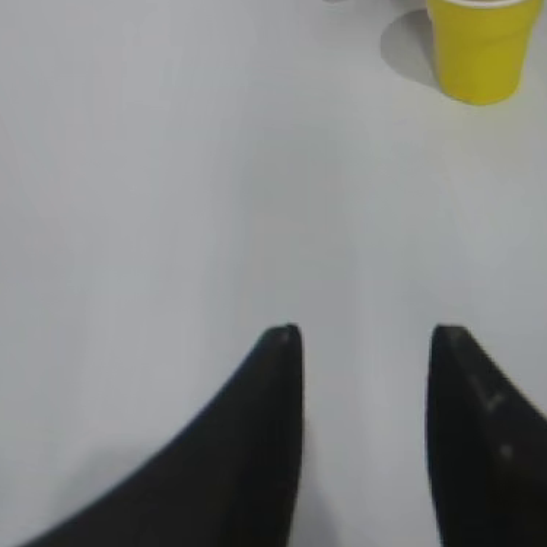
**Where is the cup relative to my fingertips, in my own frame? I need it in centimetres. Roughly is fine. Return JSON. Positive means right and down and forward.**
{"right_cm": 6, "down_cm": -3, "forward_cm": 26}

